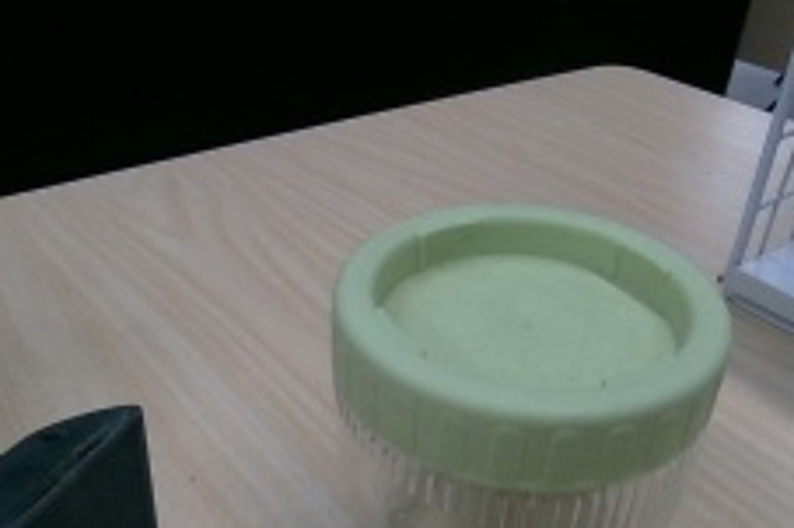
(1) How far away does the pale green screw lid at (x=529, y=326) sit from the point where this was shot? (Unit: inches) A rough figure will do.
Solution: 6in
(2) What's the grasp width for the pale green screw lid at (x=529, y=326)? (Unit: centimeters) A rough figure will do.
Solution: 7cm
